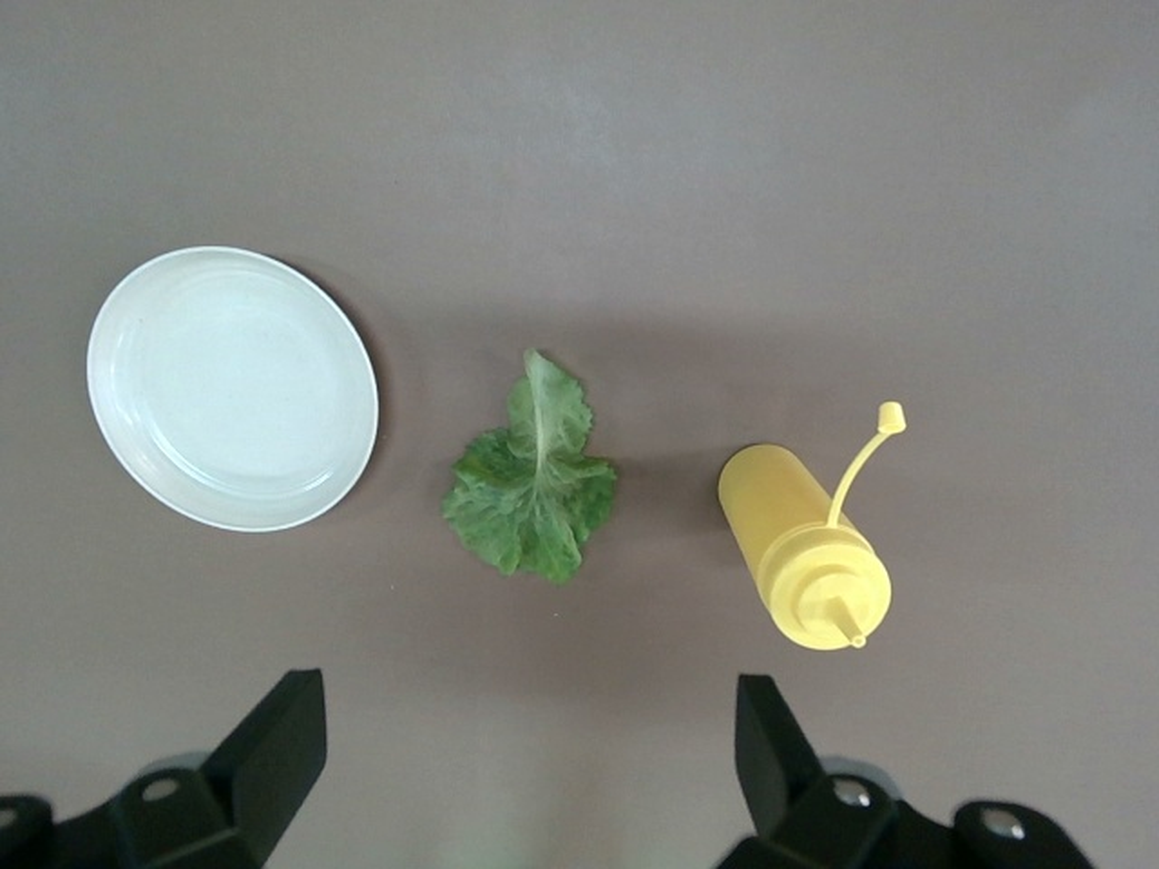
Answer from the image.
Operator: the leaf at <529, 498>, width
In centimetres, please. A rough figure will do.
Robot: Roughly 11cm
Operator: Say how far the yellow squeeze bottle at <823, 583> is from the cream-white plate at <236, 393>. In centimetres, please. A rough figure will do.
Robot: Roughly 40cm
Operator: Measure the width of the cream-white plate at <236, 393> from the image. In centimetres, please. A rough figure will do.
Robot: Roughly 20cm
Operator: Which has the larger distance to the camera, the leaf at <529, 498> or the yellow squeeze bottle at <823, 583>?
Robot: The leaf
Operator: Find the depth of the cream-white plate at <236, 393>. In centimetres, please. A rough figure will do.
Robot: Roughly 49cm
